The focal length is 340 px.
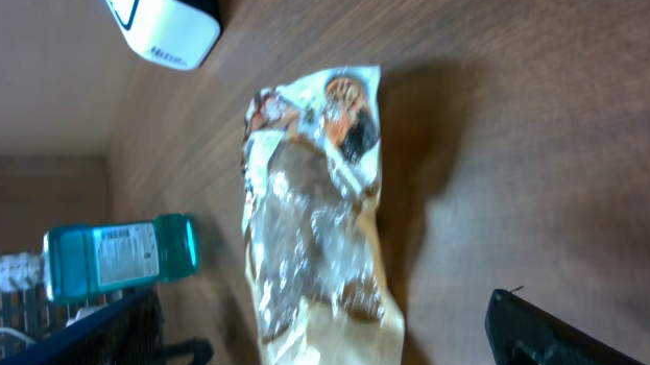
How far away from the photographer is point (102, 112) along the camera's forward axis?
0.71 m

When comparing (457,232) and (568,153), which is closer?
(568,153)

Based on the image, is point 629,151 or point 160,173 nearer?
point 629,151

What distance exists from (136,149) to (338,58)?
530 mm

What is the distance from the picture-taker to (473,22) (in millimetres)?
130

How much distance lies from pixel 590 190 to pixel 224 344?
33.3 centimetres

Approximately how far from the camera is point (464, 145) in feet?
0.44

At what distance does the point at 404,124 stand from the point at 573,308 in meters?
0.09

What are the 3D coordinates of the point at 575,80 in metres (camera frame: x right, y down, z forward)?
(0.079, -0.032, 0.106)

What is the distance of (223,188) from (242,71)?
0.11 metres

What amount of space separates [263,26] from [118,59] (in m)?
0.45

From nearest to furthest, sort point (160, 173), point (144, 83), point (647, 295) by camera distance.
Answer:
point (647, 295) < point (160, 173) < point (144, 83)

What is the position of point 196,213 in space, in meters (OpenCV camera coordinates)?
(-0.142, 0.034, 0.374)

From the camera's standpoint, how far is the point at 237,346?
1.025 ft

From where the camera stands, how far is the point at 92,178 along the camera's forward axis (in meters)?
0.91

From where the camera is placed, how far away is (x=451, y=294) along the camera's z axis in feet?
0.47

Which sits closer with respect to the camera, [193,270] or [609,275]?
[609,275]

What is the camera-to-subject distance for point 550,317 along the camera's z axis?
2.92 inches

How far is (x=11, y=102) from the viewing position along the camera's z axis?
613 mm

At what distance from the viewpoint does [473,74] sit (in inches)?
5.16

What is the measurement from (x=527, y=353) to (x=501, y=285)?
53mm

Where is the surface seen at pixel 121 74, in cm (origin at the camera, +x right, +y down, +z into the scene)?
(-36.7, -19.5, 60.4)

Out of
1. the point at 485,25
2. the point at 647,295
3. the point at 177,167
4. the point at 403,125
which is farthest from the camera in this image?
the point at 177,167
